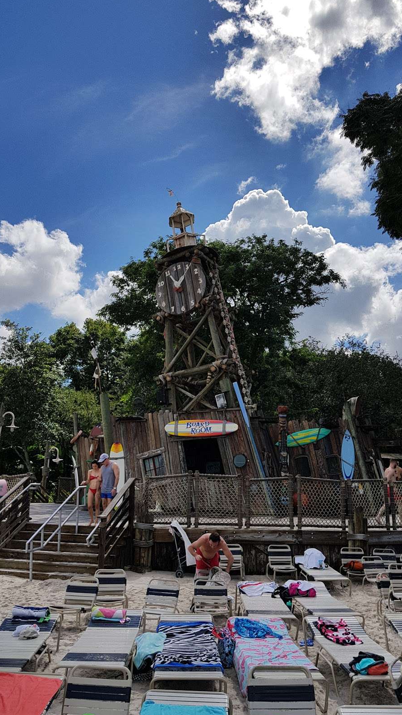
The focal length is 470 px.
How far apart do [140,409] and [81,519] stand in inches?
276

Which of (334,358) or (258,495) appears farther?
(334,358)

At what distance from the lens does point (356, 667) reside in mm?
5087

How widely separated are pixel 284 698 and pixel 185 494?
24.8ft

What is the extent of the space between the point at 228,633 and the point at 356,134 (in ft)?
79.8

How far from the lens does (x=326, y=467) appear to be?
15.3 meters

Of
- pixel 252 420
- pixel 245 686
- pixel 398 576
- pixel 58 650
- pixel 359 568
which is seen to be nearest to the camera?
pixel 245 686

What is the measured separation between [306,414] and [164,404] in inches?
378

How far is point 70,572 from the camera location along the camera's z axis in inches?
396

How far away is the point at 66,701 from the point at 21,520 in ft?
29.8

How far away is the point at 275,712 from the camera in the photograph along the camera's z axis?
407cm

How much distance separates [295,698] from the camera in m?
4.15

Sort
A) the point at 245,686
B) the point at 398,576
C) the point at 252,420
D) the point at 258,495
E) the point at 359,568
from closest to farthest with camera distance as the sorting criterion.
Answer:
the point at 245,686
the point at 398,576
the point at 359,568
the point at 258,495
the point at 252,420

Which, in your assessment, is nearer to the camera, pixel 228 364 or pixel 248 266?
pixel 228 364

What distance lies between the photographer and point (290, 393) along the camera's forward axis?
26.5 metres

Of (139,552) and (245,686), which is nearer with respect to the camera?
(245,686)

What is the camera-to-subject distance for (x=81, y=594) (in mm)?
7159

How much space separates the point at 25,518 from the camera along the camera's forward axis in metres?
12.3

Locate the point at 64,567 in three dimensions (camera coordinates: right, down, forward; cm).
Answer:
(-295, 453, 1013)

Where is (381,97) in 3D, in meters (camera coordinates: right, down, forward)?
(9.03, -12.97, 23.46)

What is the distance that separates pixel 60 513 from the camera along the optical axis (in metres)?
10.9

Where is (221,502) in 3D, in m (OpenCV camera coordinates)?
(0.53, 3.71, 12.03)

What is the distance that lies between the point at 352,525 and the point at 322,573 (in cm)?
201
